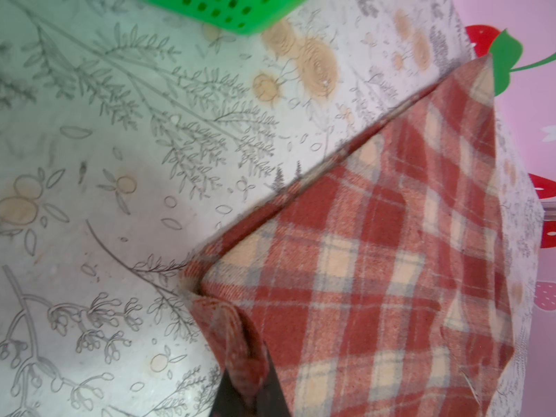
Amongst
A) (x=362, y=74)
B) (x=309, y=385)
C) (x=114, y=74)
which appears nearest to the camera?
(x=114, y=74)

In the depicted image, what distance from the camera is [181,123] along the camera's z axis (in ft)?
0.415

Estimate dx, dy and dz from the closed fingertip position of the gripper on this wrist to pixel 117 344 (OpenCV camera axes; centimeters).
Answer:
(-6.7, 0.8, 1.3)

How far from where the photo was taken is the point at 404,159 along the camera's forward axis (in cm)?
25.2

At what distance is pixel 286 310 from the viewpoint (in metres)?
0.162

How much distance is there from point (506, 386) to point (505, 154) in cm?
39.1

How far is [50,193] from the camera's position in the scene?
9.1 centimetres

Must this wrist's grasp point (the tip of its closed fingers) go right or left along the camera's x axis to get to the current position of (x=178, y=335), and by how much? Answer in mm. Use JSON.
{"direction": "left", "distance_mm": 44}

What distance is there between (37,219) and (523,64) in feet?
1.987

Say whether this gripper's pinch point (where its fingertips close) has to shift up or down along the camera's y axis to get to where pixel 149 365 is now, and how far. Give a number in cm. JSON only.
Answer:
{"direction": "down", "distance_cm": 2.2}

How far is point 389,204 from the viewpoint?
235 millimetres

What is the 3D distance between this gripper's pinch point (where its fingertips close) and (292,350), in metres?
0.085

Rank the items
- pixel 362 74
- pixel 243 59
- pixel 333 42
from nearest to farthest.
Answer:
pixel 243 59
pixel 333 42
pixel 362 74

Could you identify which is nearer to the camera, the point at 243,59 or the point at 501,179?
the point at 243,59

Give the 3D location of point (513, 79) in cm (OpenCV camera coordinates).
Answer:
(37.3, -19.2, 43.5)

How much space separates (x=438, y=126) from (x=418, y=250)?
13.8 centimetres

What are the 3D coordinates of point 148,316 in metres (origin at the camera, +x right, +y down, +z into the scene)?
(-0.068, 0.053, 0.113)

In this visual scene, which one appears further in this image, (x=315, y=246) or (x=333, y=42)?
(x=333, y=42)

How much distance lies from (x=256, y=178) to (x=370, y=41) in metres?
0.177

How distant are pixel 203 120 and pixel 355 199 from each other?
13.7 centimetres

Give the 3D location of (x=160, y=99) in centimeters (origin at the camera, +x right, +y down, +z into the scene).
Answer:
(-6.3, -5.4, 12.0)

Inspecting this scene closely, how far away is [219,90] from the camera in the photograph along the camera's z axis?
141mm

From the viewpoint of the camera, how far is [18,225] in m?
0.084

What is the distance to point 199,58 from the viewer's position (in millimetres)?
134

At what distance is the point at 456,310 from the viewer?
323 mm

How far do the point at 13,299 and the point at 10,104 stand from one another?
7.6cm

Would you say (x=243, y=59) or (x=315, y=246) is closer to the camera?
(x=243, y=59)
